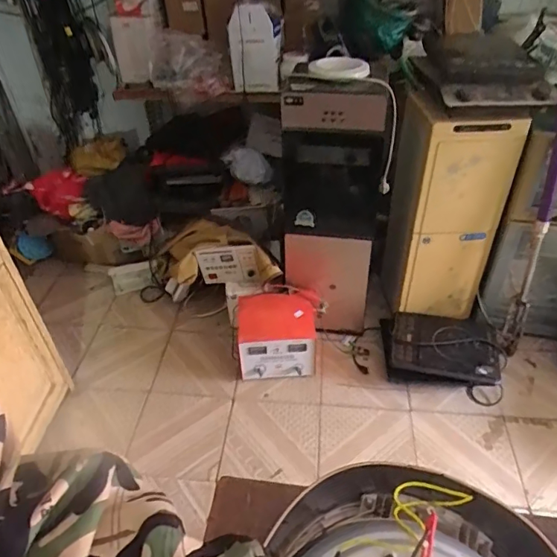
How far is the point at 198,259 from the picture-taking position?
1554mm

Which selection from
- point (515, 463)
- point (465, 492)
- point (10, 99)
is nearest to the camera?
point (465, 492)

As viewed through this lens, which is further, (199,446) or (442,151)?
(199,446)

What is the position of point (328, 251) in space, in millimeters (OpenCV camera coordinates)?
(153, -84, 1483)

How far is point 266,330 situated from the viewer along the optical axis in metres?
1.581

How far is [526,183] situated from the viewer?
143.0 centimetres

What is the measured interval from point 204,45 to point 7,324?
87.2cm

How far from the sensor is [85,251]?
174.2 cm

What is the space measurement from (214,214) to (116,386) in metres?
0.676

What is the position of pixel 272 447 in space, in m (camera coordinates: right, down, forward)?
(-0.017, 0.517, 1.471)

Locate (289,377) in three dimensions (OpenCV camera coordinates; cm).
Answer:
(3.6, 32.7, 157.6)

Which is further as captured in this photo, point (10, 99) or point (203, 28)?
point (10, 99)

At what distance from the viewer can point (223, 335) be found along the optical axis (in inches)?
66.83

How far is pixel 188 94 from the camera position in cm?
133.1

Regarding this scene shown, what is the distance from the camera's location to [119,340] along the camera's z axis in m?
1.758

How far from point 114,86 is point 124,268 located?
672 millimetres

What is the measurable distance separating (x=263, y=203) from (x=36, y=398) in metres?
0.931

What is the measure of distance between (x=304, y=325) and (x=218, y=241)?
1.279ft

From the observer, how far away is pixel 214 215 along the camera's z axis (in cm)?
166.1

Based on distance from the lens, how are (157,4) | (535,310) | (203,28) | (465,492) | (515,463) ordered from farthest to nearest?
(535,310)
(515,463)
(203,28)
(157,4)
(465,492)

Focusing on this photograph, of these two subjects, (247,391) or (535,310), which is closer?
(247,391)

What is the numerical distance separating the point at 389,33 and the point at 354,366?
3.486 feet

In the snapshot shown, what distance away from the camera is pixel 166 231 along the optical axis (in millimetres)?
1714
